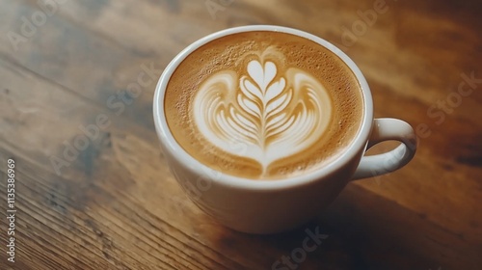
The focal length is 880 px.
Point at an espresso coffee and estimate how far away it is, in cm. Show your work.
Location: (264, 104)
Edge pixels: (164, 102), (362, 108)
Size in the image = √((362 − 164)² + (108 − 102)²) = 198 px
True size ≈ 9.3 cm
Depth = focal length × true size / size in the image = 880 × 9.3 / 198 = 41.3 cm
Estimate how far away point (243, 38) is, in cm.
43.7
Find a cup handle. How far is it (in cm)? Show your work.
Location: (391, 155)
Edge pixels: (356, 179), (408, 123)
Size in the image = √((408 − 356)² + (179 − 123)²) = 76 px
True size ≈ 3.6 cm
Depth = focal length × true size / size in the image = 880 × 3.6 / 76 = 41.7 cm
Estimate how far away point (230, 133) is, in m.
0.40
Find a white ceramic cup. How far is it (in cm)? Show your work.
Location: (282, 191)
Edge pixels: (171, 170), (414, 152)
Size in the image = √((414 − 171)² + (170 − 152)²) = 244 px
True size ≈ 10.9 cm
Depth = focal length × true size / size in the image = 880 × 10.9 / 244 = 39.3 cm
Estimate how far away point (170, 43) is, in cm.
51.3
